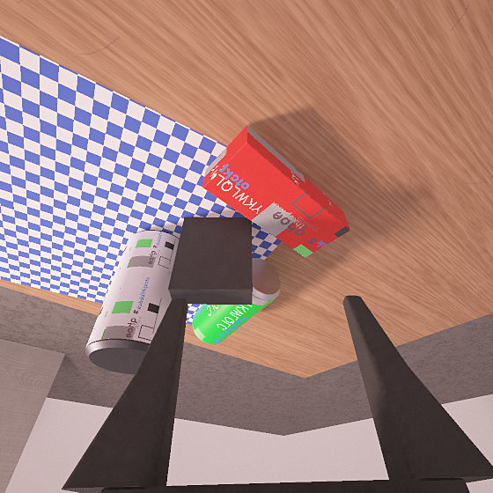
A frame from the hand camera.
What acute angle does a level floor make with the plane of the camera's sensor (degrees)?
48
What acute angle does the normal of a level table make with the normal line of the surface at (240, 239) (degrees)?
90
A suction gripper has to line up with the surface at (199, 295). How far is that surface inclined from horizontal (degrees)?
0
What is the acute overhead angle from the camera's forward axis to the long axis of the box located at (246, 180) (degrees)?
48
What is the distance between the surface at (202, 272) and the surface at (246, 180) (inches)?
3.2
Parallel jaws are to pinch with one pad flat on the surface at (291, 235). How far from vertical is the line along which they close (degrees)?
0
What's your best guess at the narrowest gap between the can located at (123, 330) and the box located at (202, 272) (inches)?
0.4
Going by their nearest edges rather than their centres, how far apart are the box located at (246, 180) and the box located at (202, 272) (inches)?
0.5
